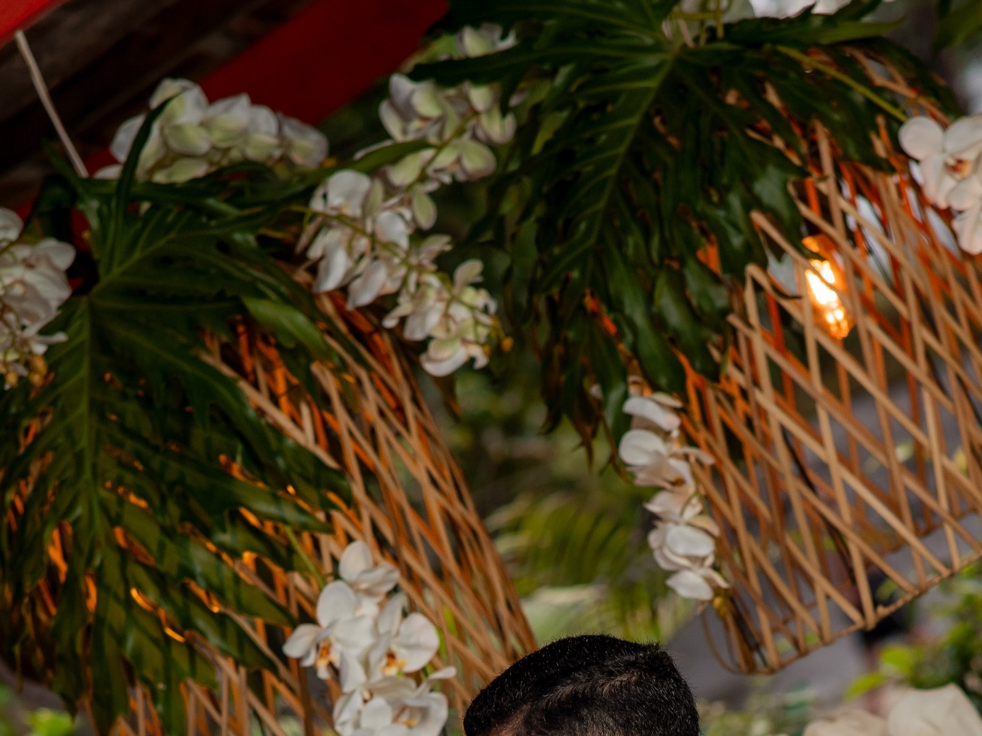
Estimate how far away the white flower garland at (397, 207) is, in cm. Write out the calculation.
Opposite edges: (430, 80), (430, 374)
True size ≈ 28.1 cm
Size in pixels = 374 - 80 = 294 px
Focal length ≈ 6190 px
Depth = focal length * true size / size in pixels = 6190 * 28.1 / 294 = 591.6 cm
